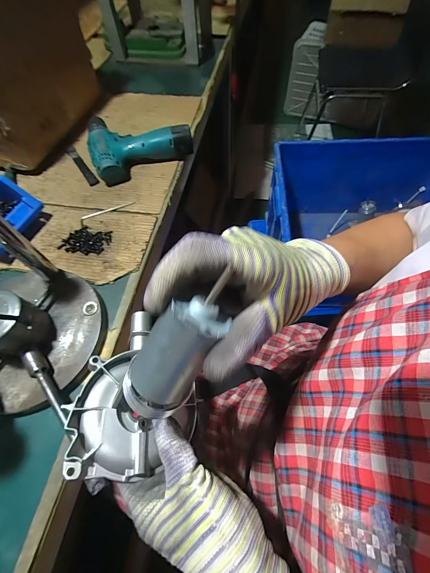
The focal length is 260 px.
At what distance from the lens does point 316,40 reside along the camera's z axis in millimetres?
1642

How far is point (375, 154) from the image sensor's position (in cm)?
78.0

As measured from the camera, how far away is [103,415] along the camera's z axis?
0.740 feet

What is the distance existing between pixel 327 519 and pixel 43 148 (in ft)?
2.35

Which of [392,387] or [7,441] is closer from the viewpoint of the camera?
[392,387]

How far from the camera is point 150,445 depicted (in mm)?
224

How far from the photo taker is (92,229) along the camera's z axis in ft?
1.47

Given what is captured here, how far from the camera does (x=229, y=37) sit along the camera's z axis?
877 millimetres

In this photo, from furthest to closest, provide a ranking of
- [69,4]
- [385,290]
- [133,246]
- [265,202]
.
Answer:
[265,202] > [69,4] > [133,246] > [385,290]

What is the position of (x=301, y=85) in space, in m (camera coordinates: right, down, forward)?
(0.564, -1.318, 1.703)

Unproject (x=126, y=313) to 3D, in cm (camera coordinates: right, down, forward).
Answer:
(-12.7, 3.8, 37.4)

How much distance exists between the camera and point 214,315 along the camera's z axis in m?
0.16

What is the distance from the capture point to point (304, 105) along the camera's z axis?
1.80 metres

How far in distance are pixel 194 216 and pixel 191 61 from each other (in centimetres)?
67.9

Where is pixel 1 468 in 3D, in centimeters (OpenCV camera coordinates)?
(-23.8, 20.3, 28.9)

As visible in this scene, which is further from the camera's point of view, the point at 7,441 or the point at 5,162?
the point at 5,162

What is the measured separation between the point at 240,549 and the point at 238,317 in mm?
160

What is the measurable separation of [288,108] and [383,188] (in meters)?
1.31

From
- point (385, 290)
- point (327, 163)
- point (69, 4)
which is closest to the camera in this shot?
point (385, 290)

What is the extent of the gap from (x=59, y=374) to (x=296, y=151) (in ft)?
2.65

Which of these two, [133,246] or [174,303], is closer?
[174,303]

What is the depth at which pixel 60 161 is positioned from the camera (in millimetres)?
556

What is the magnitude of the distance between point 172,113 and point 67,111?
235mm
